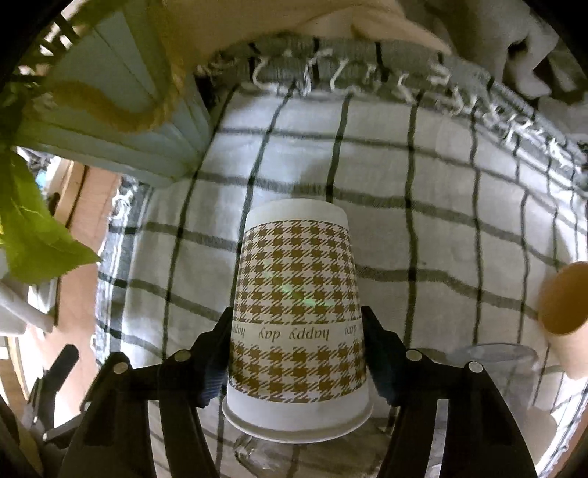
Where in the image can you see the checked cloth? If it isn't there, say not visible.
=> 422,205
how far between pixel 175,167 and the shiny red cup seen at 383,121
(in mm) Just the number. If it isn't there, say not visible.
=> not visible
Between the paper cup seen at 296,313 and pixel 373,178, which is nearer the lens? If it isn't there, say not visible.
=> paper cup seen at 296,313
